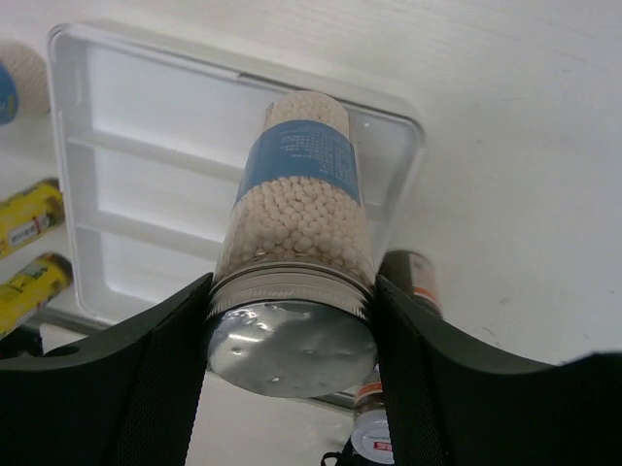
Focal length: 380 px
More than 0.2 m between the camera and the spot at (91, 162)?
Yes
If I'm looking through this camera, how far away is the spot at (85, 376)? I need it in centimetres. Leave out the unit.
6.2
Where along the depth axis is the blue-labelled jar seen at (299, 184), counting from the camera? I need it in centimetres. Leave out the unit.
14.0
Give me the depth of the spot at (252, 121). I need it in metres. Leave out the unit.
0.302
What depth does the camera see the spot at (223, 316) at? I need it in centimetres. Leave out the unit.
10.7
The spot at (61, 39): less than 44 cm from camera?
Yes
